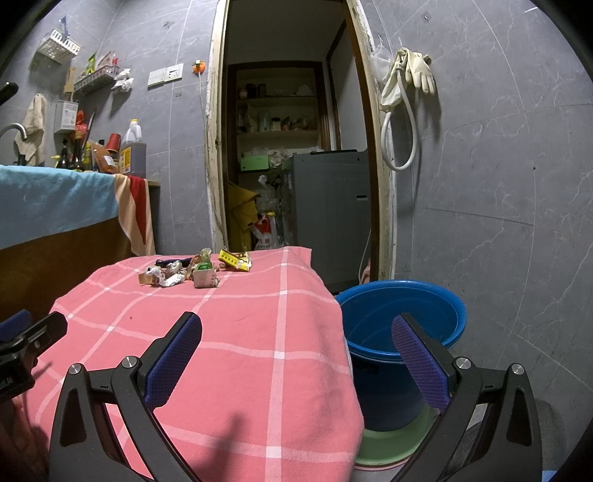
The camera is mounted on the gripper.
The surface at (x=340, y=71) from the surface at (x=114, y=269), distance?
A: 81 inches
B: 131 inches
A: 81 inches
So which is further, the surface at (x=340, y=71) or the surface at (x=143, y=90)?
A: the surface at (x=340, y=71)
B: the surface at (x=143, y=90)
A: the surface at (x=340, y=71)
Please report the distance between the lens and the surface at (x=123, y=188).
A: 20 inches
B: 33 inches
C: 12 inches
D: 55 inches
A: 20 inches
depth of the surface at (x=432, y=185)
A: 16 inches
B: 30 inches
C: 102 inches
D: 55 inches
B: 30 inches
Give me the direct distance from the surface at (x=432, y=185) to the surface at (x=143, y=90).
A: 51 inches
B: 28 inches
A: 51 inches
